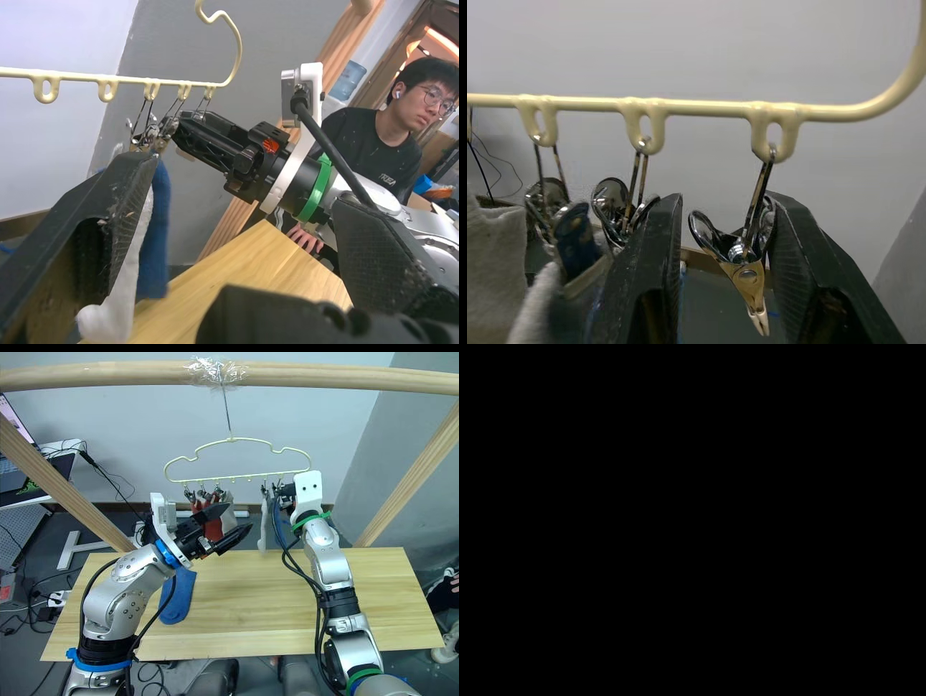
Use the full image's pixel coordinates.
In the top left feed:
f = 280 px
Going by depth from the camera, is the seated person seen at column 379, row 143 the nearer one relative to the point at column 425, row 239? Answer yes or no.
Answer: No
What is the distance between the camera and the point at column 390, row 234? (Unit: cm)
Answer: 7.4
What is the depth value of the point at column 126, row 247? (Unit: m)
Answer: 0.074
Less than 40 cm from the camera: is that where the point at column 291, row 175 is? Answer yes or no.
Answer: Yes
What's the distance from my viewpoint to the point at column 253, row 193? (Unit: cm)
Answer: 20.9
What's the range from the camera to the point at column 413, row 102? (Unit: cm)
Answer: 86.7
